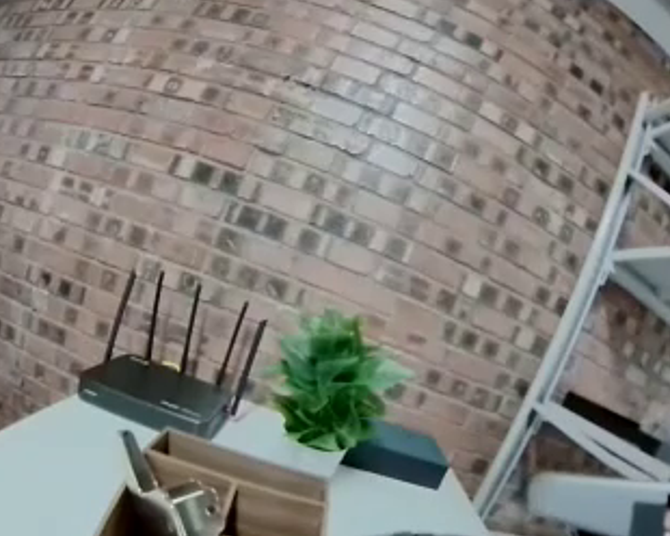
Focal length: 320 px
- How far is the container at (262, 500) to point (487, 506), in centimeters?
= 66.9
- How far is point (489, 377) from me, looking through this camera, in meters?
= 0.700
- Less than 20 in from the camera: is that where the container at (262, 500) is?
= Yes
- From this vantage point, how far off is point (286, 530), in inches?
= 10.1
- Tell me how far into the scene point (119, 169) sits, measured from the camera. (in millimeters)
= 767
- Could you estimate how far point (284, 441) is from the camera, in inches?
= 22.5
